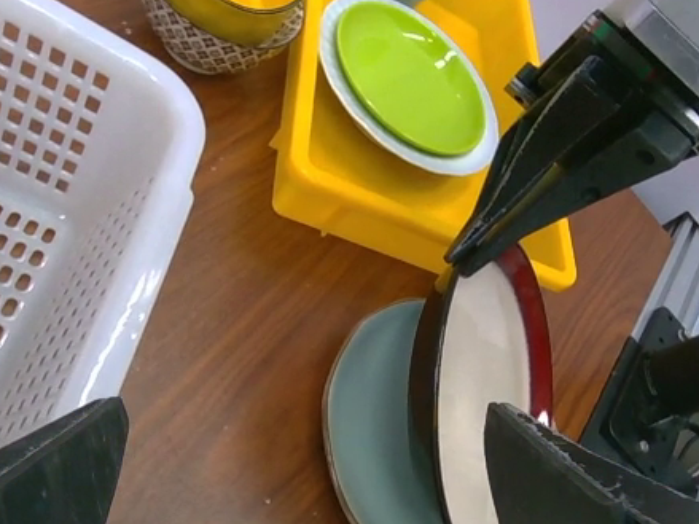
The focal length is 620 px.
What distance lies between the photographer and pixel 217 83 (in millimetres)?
461

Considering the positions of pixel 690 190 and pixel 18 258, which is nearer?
pixel 18 258

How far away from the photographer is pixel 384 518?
34.1 cm

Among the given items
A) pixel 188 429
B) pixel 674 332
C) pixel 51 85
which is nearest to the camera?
pixel 51 85

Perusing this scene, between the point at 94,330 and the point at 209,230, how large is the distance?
0.18 meters

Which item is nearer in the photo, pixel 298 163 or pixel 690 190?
pixel 298 163

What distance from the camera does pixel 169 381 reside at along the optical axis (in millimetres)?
336

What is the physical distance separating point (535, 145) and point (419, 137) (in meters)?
0.22

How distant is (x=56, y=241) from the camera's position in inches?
13.14

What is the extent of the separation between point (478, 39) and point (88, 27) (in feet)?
1.64

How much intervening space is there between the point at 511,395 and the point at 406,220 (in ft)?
0.45

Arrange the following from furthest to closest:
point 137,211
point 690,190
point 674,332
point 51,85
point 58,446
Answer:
point 690,190, point 674,332, point 51,85, point 137,211, point 58,446

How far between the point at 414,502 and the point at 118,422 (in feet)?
0.84

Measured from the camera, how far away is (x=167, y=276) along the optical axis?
36.7 cm

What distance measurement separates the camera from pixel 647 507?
0.08 m

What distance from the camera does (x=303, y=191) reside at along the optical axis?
396 mm

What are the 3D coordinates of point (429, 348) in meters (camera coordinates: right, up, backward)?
(0.038, -0.042, -0.300)

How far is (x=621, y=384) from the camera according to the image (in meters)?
0.55

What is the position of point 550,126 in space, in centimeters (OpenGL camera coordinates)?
(8.5, 5.7, -27.0)

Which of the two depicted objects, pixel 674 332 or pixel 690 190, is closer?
pixel 674 332

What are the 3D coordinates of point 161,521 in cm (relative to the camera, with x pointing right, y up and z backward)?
(-9.4, -13.0, -29.9)

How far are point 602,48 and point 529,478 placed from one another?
0.19 m

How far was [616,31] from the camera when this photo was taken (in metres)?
0.25
